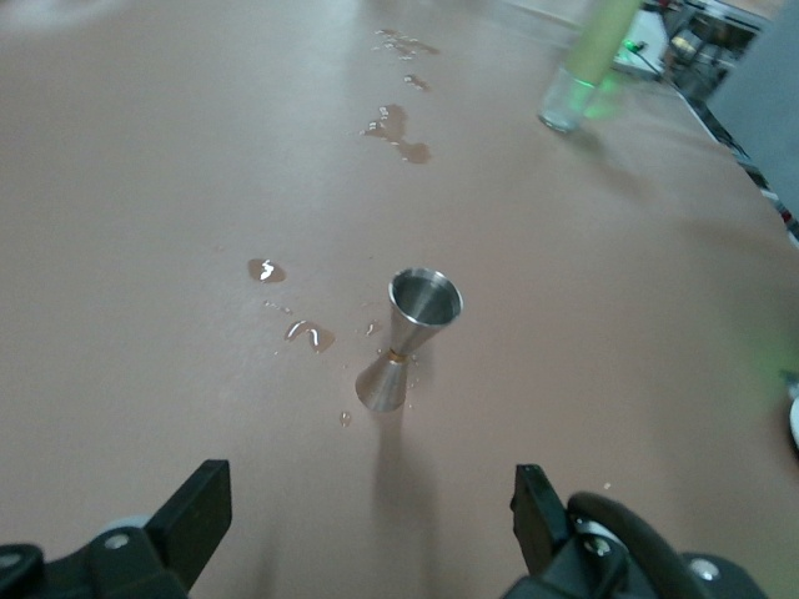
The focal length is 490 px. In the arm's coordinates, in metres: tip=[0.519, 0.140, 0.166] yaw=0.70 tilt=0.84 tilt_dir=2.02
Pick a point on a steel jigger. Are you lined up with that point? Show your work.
Steel jigger: pixel (410, 338)
Going straight down, the gripper lands at: (314, 589)
Offset right in the picture: about 0.039 m
Offset up in the picture: about 0.132 m
Picture right, in the arm's axes = (cos(yaw), sin(yaw)) = (cos(0.70), sin(0.70)) = (0.765, 0.644)
Picture up, in the arm's axes = (-sin(yaw), cos(yaw)) = (-0.644, 0.765)
Move = offset right * picture right + offset up * picture up = 0.039 * (0.765, 0.644) + 0.132 * (-0.644, 0.765) = (-0.055, 0.126) m
Target = tip + move = (0.519, 0.140) + (-0.055, 0.126) = (0.464, 0.266) m
Length of the move = sqrt((-0.055)^2 + 0.126^2) = 0.137 m
Lined up (within 0.02 m)? 0.137 >= 0.02, so no
